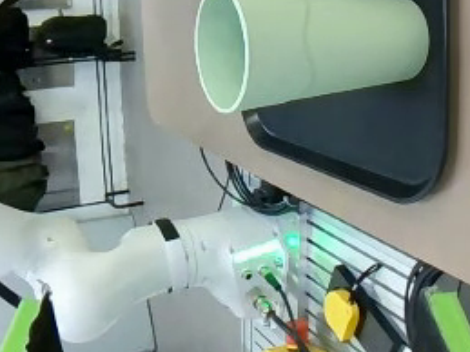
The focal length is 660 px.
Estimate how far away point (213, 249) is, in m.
0.980
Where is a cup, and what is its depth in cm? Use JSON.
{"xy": [273, 44], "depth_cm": 40.9}
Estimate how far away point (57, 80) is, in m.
3.968
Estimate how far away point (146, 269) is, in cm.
93.7
